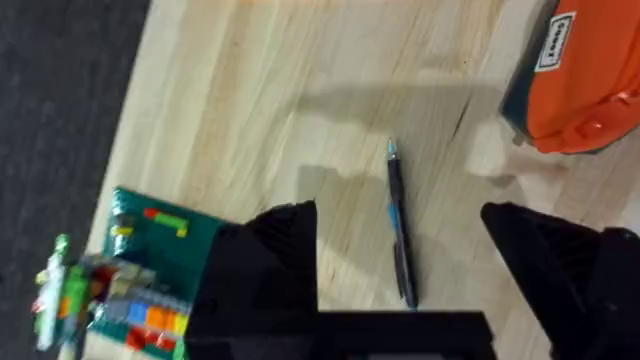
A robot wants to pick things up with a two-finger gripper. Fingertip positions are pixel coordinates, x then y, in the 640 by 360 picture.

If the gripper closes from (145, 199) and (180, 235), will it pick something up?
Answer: No

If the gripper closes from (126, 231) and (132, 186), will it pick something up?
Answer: No

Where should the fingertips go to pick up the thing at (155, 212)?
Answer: [[165, 230], [171, 201]]

